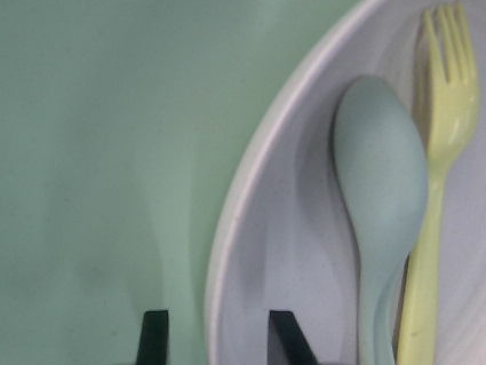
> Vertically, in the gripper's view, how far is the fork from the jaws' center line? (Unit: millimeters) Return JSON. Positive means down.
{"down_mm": -77}
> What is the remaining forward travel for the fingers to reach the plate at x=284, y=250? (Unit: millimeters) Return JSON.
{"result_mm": 55}
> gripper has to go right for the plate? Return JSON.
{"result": true}
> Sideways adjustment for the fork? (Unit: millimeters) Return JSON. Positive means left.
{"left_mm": -85}
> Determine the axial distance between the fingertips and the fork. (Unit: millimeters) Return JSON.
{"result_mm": 59}
